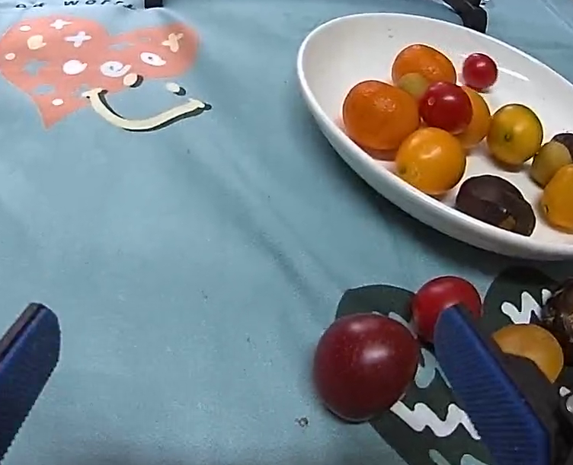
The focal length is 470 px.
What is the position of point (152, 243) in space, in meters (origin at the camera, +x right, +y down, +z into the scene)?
(-0.061, 0.005, 0.206)

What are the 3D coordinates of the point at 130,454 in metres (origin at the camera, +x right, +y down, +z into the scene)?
(-0.052, 0.080, 0.146)

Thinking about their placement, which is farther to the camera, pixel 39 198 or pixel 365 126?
pixel 365 126

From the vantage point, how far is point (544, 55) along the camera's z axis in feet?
1.385

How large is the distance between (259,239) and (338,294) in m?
0.045

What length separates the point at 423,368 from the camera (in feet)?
0.607

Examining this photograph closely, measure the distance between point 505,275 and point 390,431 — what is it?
0.106 m

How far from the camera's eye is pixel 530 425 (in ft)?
0.235

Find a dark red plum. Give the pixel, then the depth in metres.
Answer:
[366, 366], 0.152 metres

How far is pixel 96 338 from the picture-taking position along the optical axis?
17.1 centimetres

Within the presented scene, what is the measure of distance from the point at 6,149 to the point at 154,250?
0.365 feet

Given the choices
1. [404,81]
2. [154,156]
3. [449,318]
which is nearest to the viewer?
[449,318]

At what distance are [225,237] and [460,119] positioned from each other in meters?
0.140

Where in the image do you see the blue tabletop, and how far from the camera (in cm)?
(94, 239), 20.1 cm

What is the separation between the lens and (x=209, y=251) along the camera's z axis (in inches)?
8.22

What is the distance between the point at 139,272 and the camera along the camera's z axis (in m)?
0.195

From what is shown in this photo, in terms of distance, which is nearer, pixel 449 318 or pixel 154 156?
pixel 449 318

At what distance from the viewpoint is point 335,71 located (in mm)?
305

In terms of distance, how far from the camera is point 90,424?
149 mm
